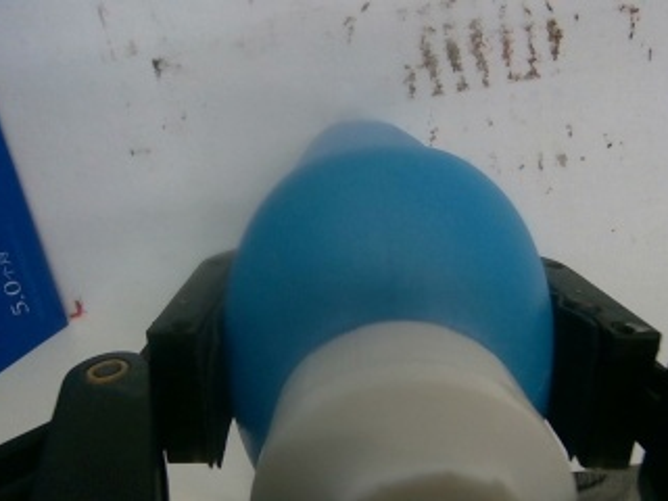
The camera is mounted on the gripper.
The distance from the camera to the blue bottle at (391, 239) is 2.8 inches.
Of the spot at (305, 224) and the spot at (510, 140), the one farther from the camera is the spot at (510, 140).
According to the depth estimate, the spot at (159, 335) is 2.8 inches from the camera.
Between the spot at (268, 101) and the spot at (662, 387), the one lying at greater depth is the spot at (268, 101).
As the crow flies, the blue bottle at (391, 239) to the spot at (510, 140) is 6.7 inches.
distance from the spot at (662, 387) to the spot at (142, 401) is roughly 3.0 inches
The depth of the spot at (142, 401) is 2.4 inches.
